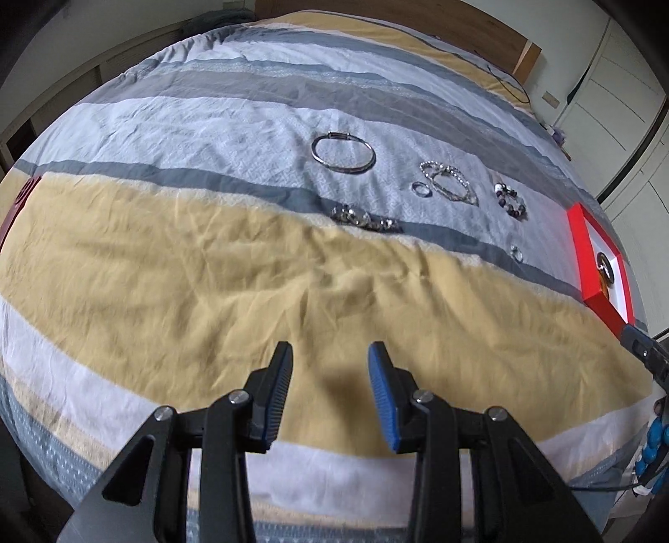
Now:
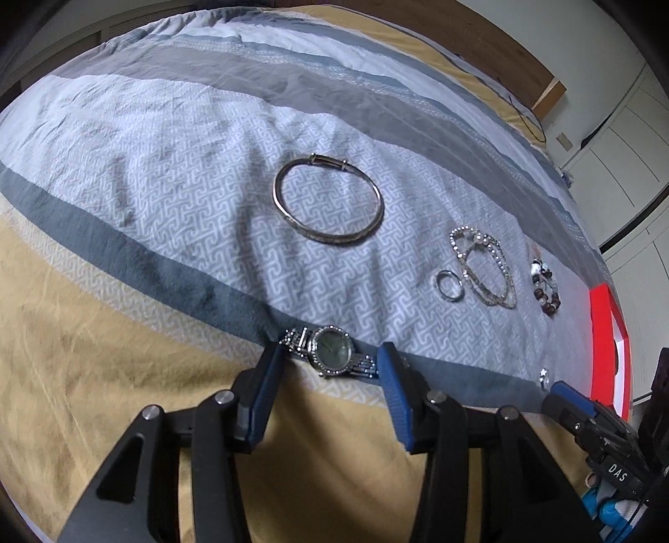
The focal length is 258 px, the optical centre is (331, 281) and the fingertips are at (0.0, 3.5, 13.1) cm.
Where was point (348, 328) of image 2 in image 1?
[365, 207]
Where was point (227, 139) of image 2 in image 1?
[276, 129]
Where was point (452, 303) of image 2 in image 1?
[424, 197]
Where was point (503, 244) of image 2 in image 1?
[465, 172]
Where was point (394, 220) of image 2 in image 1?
[382, 160]
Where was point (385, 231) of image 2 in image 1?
[377, 165]
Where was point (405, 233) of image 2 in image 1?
[389, 165]
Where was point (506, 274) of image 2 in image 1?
[467, 187]
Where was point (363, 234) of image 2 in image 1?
[365, 167]
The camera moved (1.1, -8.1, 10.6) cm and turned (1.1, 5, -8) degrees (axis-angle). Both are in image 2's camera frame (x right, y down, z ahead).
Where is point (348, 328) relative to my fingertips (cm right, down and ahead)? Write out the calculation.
Match in image 1: (365, 207)
Lens distortion: small
Corrected for the turn = (365, 207) rotated by (-1.1, -5, 8) degrees = (352, 217)
Disparity in y = 217 - 328 = -111 px
Pixels from centre = 217 - 281 = -64 px
Depth = (focal length * move down - pixels from centre * move ahead) / disparity = (258 * (-8.1) - (-64) * 10.6) / (-111) = (-2089.8 - (-678.4)) / (-111) = -1411.4 / (-111) = 12.7 cm
Right of the camera = (x - centre x) * depth / focal length = (348 - 331) * 12.7 / 258 = 0.8 cm
Down from the camera = (y - centre y) * depth / focal length = (328 - 281) * 12.7 / 258 = 2.3 cm
Offset = (right, down, depth) - fingertips = (0.8, 2.3, 12.7) - (0.0, 3.5, 13.1) = (0.8, -1.2, -0.4) cm
Is that point where the fingertips would close? maybe
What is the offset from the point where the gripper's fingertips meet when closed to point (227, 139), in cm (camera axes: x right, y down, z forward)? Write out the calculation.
Match in image 1: (276, 129)
Lens distortion: too large to triangulate
Depth by eye ≈ 14.7 cm
Right of the camera ≈ -7.1 cm
Down from the camera ≈ -9.8 cm
Offset = (right, down, depth) - fingertips = (-7.1, -9.8, 14.7) - (0.0, 3.5, 13.1) = (-7.1, -13.3, 1.6) cm
Is that point where the fingertips would close? no
